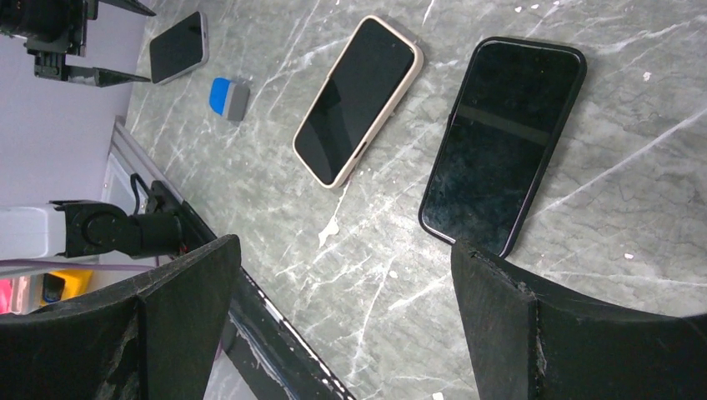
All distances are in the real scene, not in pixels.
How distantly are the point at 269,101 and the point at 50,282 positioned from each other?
673mm

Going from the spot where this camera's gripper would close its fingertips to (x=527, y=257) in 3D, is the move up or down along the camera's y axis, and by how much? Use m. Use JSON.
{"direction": "down", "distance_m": 0.024}

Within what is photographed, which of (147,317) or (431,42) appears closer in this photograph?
(147,317)

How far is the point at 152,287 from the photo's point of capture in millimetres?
89

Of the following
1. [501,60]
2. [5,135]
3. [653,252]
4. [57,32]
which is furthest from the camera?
[5,135]

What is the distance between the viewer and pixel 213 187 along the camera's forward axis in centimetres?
48.9

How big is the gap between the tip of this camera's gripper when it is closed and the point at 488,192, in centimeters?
14.9

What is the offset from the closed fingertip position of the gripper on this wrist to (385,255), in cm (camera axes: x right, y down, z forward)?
(2.9, 3.3, 17.7)

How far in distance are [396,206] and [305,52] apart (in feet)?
0.63

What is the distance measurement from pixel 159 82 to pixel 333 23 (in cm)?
34.3

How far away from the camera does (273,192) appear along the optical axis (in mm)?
415

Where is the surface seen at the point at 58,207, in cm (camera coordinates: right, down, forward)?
(-34.3, 1.0, 40.8)

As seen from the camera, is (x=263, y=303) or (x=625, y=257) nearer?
(x=625, y=257)

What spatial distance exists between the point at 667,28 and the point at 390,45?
182 mm

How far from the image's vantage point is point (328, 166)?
1.139 ft

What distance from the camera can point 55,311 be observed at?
0.07 metres

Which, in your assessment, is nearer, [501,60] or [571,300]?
[571,300]

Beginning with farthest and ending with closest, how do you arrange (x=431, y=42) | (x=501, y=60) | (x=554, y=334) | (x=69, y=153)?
(x=69, y=153), (x=431, y=42), (x=501, y=60), (x=554, y=334)

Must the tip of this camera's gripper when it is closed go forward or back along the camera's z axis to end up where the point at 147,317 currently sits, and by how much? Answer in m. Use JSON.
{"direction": "back", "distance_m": 0.065}

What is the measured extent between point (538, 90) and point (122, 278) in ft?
2.43

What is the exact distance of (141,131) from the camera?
0.61 m

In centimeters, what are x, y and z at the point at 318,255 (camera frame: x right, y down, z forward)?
(-4.4, 5.9, 37.7)

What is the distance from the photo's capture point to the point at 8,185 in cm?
60.8

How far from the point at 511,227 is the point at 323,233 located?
186mm

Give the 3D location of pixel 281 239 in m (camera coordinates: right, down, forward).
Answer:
(-0.089, 0.047, 0.410)

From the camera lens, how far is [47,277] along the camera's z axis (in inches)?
28.30

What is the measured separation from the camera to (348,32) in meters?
0.34
